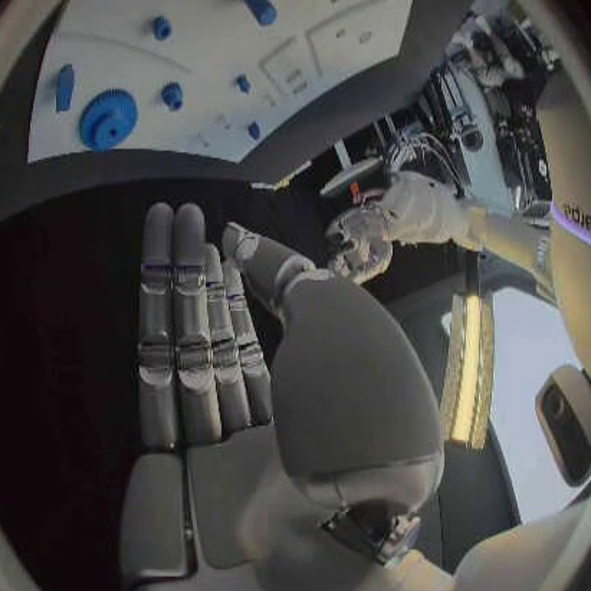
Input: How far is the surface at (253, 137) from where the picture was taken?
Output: 0.306 m.
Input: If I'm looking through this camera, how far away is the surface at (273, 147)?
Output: 0.439 m.
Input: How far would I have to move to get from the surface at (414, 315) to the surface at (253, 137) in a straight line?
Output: 2.535 m.
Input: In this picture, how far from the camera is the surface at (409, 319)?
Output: 2.246 m.
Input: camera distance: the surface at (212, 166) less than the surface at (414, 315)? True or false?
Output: True.
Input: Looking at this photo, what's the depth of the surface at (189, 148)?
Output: 0.251 m.
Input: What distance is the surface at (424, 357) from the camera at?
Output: 1.891 m.
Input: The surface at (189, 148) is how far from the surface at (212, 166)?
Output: 0.109 m.
